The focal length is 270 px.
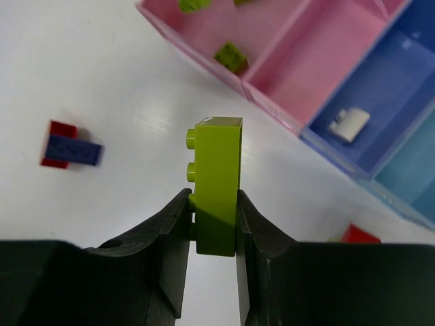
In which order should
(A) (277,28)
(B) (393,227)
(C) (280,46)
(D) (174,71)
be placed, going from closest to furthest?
(C) (280,46) → (B) (393,227) → (A) (277,28) → (D) (174,71)

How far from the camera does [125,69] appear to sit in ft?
1.212

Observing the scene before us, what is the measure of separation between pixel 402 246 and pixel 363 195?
1.016 ft

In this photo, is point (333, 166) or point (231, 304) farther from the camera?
point (231, 304)

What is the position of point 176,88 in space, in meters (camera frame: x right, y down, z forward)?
(-0.063, -0.096, 0.354)

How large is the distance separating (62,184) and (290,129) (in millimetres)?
330

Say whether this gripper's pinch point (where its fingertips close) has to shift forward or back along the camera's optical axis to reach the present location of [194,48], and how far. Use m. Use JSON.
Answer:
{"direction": "forward", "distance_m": 0.125}

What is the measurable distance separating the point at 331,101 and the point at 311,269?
31.6cm

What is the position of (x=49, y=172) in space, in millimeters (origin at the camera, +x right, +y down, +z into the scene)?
(-257, 16, 390)

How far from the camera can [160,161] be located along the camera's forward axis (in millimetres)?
357

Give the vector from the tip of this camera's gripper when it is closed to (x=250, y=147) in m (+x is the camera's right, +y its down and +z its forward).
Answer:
(0.039, -0.036, 0.185)

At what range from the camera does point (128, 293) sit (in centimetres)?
5.7

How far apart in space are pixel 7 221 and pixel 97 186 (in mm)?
167

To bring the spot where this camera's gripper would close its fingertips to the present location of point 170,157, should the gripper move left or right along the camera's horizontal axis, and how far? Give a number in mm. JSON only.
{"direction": "left", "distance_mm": 65}

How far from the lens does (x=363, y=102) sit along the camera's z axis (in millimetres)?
307

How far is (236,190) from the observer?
116mm

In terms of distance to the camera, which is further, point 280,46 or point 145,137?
point 145,137

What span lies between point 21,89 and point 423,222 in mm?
539

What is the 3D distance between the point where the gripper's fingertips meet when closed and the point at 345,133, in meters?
0.181

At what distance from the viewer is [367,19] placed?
307mm

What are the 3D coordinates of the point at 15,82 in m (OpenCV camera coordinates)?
(-0.318, -0.120, 0.404)

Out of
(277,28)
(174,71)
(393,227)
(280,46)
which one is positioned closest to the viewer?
(280,46)

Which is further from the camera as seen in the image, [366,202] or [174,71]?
[174,71]

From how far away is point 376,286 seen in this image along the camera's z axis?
3.0 cm

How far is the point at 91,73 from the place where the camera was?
379 millimetres

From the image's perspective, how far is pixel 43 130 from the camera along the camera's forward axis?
39.3cm
